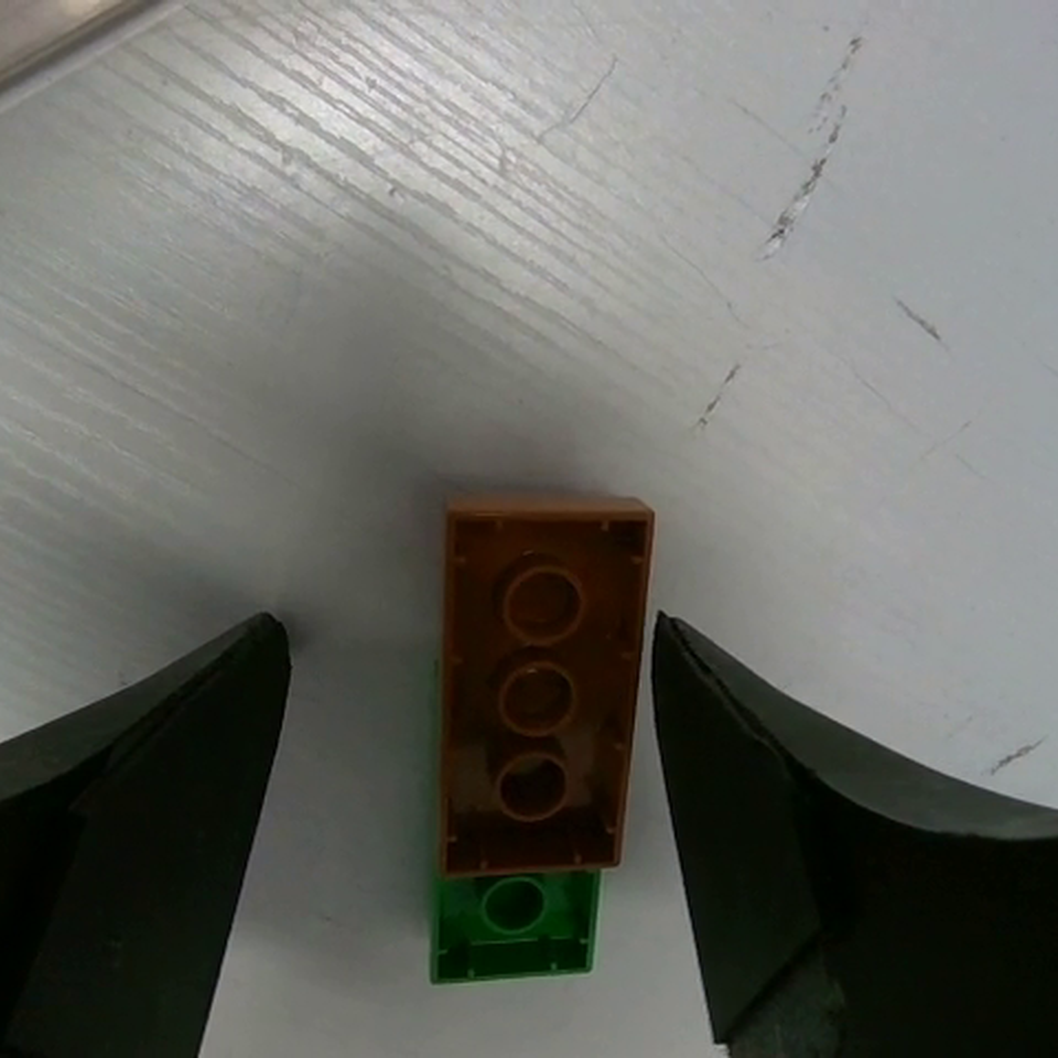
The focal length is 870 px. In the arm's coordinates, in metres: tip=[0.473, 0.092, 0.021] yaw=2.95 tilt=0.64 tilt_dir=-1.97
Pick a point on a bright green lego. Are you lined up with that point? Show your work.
Bright green lego: pixel (514, 924)
Where the gripper would land if lowered vertically: (466, 637)
Error right in the image: about 0.008 m
Error up in the image: about -0.058 m
Image right, in the arm's axes = (cos(yaw), sin(yaw)) = (cos(2.95), sin(2.95)) = (-0.982, 0.190)
Image up, in the arm's axes = (-sin(yaw), cos(yaw)) = (-0.190, -0.982)
Move = error right * image right + error up * image up = 0.008 * (-0.982, 0.190) + (-0.058) * (-0.190, -0.982) = (0.003, 0.058) m
New position = tip + move = (0.473, 0.092) + (0.003, 0.058) = (0.476, 0.150) m
Length of the move = sqrt(0.003^2 + 0.058^2) = 0.058 m
Lined up (within 0.02 m)? 0.058 >= 0.02, so no
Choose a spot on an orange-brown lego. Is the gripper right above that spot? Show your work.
Orange-brown lego: pixel (543, 574)
Where the gripper would land if lowered vertically: (466, 637)
Error right in the image: about 0.010 m
Error up in the image: about 0.016 m
Image right, in the arm's axes = (cos(yaw), sin(yaw)) = (cos(2.95), sin(2.95)) = (-0.982, 0.190)
Image up, in the arm's axes = (-sin(yaw), cos(yaw)) = (-0.190, -0.982)
Move = error right * image right + error up * image up = 0.010 * (-0.982, 0.190) + 0.016 * (-0.190, -0.982) = (-0.013, -0.014) m
New position = tip + move = (0.473, 0.092) + (-0.013, -0.014) = (0.460, 0.078) m
Length of the move = sqrt((-0.013)^2 + (-0.014)^2) = 0.019 m
Lined up (within 0.02 m)? 0.019 < 0.02, so yes
